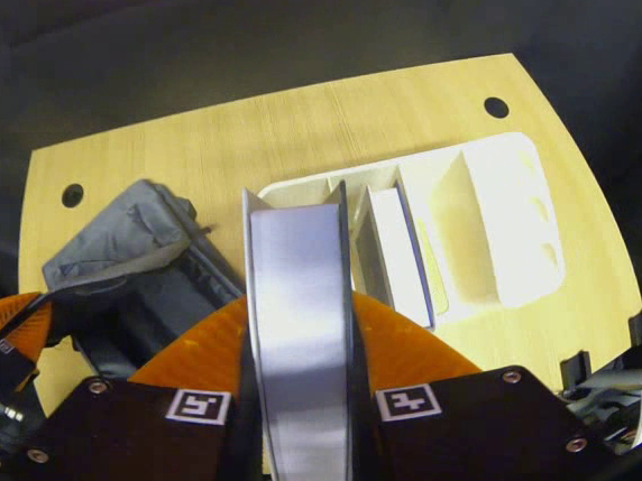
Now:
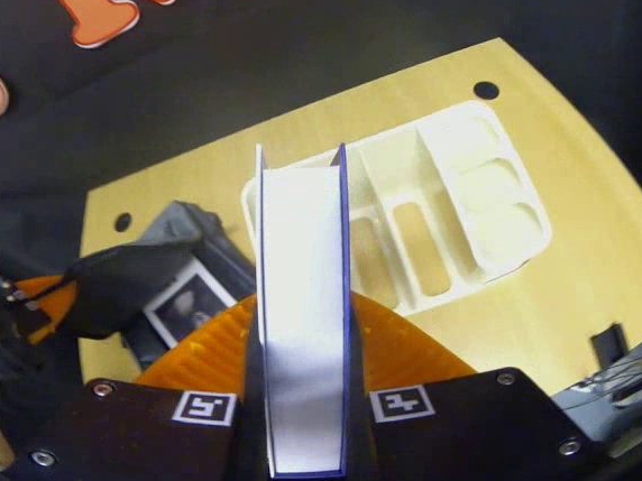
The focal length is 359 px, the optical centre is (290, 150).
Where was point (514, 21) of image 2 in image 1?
[531, 41]
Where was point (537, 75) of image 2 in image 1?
[543, 100]
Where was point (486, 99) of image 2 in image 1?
[501, 120]
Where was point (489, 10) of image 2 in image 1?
[520, 27]
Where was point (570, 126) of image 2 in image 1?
[569, 158]
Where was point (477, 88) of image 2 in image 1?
[487, 103]
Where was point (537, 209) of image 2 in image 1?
[557, 250]
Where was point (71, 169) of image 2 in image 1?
[16, 126]
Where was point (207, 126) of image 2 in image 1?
[188, 95]
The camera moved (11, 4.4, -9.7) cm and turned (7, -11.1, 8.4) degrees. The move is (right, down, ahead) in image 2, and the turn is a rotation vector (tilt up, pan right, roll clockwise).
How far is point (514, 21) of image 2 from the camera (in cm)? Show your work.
In image 1: (531, 41)
Lens distortion: too large to triangulate
Depth ≈ 66.6 cm
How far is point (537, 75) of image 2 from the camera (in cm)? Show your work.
In image 1: (543, 100)
Lens distortion: too large to triangulate
Depth ≈ 63.6 cm
